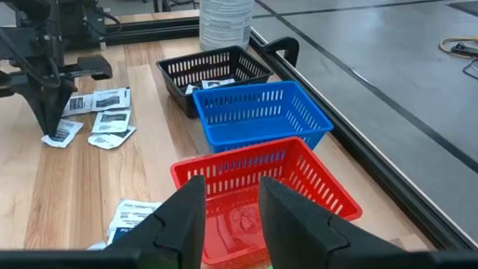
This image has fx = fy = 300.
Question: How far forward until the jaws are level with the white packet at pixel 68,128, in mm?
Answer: approx. 312 mm

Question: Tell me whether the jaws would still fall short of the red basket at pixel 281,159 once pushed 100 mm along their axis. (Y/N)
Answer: Y

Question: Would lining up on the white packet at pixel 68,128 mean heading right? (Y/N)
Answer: N

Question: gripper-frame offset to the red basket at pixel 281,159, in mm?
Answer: 78 mm right, 93 mm down, 221 mm forward

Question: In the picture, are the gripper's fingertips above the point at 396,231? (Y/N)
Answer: Y

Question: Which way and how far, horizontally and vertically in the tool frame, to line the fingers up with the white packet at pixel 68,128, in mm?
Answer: 207 mm left, 88 mm down

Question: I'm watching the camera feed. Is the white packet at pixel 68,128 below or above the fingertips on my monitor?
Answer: above

